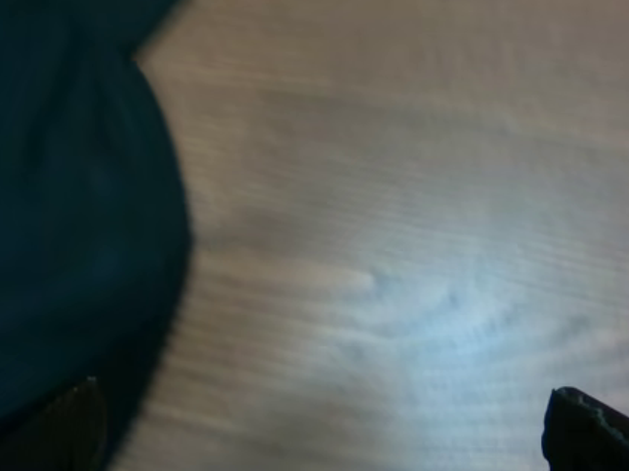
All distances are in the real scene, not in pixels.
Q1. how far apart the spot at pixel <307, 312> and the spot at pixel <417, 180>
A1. 8.4 centimetres

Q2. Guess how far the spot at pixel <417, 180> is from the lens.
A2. 23.7 centimetres

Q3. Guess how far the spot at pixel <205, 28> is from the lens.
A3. 25.6 centimetres

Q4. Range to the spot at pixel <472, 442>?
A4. 21.0 centimetres

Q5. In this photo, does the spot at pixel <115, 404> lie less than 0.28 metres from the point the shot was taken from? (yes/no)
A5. yes

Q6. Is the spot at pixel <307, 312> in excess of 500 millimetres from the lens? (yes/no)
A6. no

